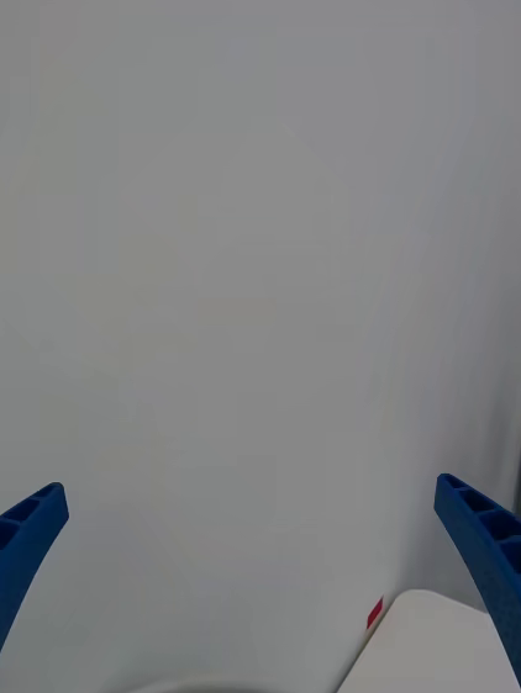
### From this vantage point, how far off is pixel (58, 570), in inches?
Depth: 8 in.

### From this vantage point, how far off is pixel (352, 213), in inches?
Depth: 16 in.

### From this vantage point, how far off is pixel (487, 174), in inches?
Depth: 27 in.

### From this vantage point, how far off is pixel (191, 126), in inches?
Depth: 10 in.

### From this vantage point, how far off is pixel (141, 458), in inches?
Depth: 10 in.

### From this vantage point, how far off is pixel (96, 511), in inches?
Depth: 9 in.

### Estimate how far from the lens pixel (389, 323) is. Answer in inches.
I'd estimate 19 in.

